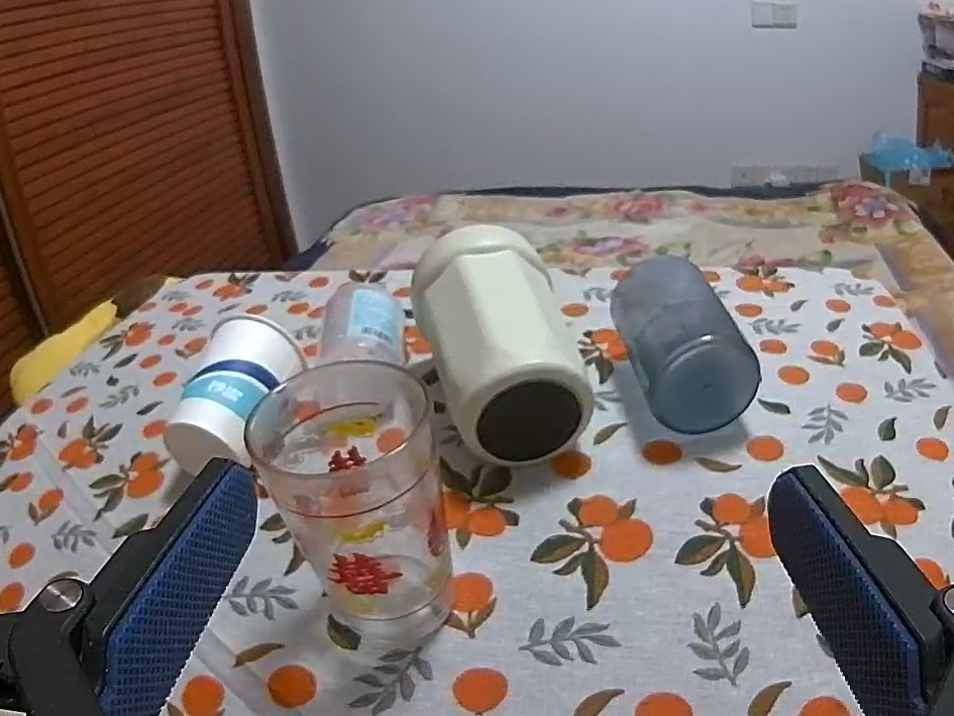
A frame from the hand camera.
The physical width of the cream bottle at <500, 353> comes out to 7.0 cm.
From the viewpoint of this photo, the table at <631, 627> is 21.9 cm away.
